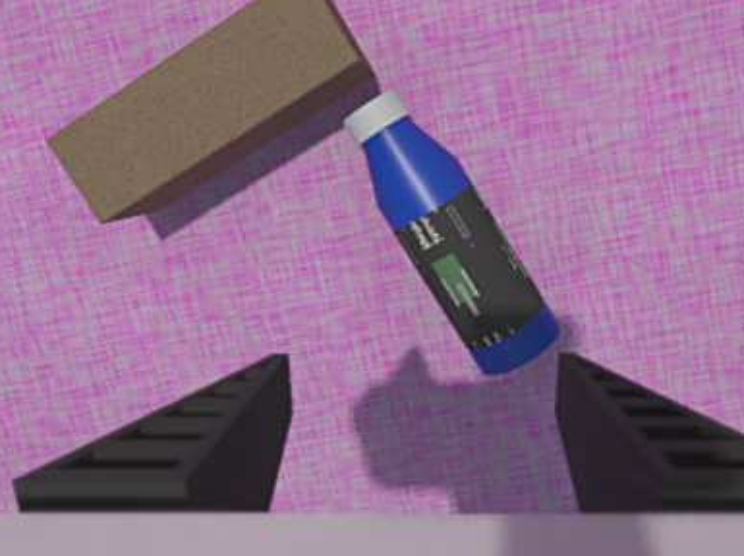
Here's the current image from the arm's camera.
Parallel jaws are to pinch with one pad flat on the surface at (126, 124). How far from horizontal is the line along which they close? approx. 90 degrees
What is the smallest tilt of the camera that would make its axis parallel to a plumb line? approx. 15 degrees
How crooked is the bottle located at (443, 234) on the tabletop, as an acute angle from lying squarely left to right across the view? approx. 57 degrees
